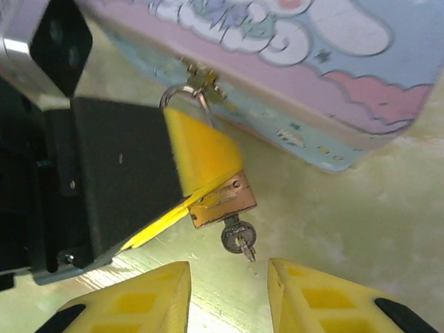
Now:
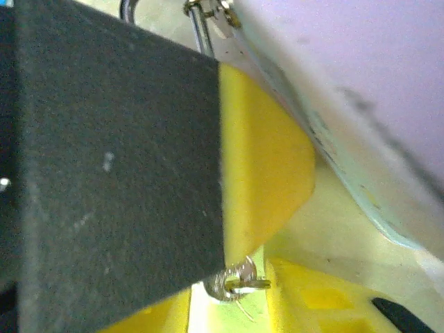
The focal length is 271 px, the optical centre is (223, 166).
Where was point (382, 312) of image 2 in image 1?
on the gripper
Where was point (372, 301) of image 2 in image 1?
on the gripper
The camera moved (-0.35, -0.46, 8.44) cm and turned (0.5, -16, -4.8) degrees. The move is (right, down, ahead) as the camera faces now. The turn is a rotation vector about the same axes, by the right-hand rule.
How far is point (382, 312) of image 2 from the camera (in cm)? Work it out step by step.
Match in image 1: it moves with the camera, so can't triangulate
Depth: about 5.8 cm
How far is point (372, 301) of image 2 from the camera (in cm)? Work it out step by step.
Match in image 1: it moves with the camera, so can't triangulate
Depth: about 6.2 cm
